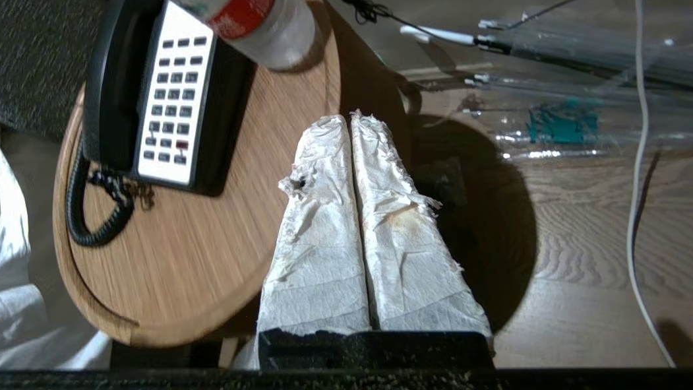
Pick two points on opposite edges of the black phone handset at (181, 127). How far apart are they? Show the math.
Actual size ≈ 14.7 cm
Endpoints: (84, 103), (235, 141)
Size in pixels = sqrt((235 - 84)^2 + (141 - 103)^2) = 156 px
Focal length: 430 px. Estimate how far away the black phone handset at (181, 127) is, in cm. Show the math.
Depth = focal length * actual size / size in pixels = 430 * 14.7 / 156 = 40.5 cm
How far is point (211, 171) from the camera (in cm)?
36.5
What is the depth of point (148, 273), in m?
0.40
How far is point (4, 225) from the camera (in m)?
0.62
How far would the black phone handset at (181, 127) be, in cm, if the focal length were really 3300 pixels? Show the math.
Depth = focal length * actual size / size in pixels = 3300 * 14.7 / 156 = 311.0 cm
